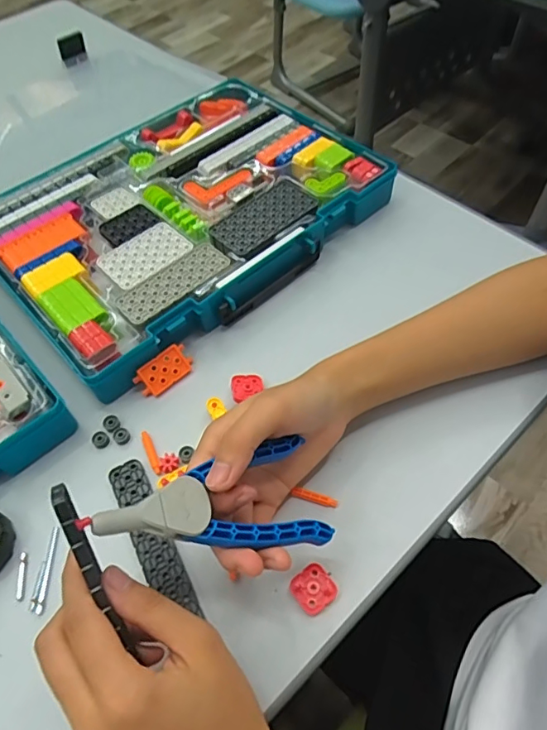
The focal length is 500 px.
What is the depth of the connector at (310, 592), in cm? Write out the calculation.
Opposite edges: (299, 572), (328, 606)
Physical span ≈ 2.9 cm
Span in pixels = √((328 - 299)² + (606 - 572)²) = 45 px
Depth = focal length · physical span / span in pixels = 500 · 2.9 / 45 = 32.2 cm
